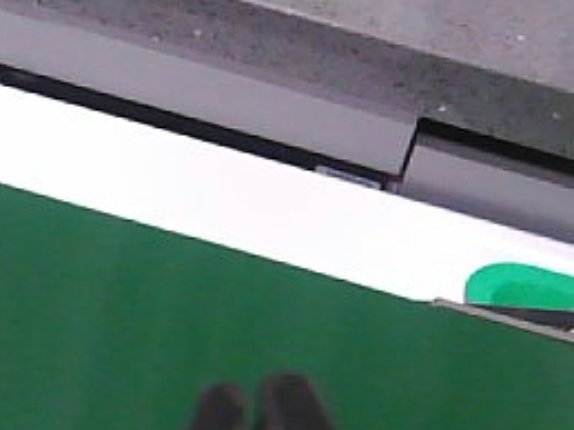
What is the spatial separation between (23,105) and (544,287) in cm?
30.1

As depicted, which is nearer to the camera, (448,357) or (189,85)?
(448,357)

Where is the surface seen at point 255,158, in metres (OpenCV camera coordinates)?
(-0.018, -0.033, 0.625)

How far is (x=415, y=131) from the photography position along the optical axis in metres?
0.617

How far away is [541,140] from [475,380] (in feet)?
0.715

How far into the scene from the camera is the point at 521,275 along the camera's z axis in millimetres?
535

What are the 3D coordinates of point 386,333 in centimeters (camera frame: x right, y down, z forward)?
(3.8, 4.5, 41.9)

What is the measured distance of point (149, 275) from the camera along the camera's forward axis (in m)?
0.413

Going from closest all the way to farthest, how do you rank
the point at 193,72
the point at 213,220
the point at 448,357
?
the point at 448,357, the point at 213,220, the point at 193,72

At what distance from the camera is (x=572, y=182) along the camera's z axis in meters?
0.616

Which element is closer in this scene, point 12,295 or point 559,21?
point 12,295

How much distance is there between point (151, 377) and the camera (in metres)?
0.372

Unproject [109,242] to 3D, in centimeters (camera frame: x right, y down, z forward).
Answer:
(-6.9, 1.1, 42.4)

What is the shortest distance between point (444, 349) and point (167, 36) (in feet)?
0.854

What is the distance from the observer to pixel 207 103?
2.036 feet

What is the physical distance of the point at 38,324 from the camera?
1.246 feet

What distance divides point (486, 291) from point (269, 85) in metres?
0.174

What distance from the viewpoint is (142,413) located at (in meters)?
0.358

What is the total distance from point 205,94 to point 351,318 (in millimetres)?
236

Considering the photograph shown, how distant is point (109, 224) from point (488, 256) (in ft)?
0.808

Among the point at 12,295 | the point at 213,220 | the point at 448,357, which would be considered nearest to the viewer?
the point at 12,295

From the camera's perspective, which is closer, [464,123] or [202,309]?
[202,309]

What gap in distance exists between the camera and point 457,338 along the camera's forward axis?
0.426 m
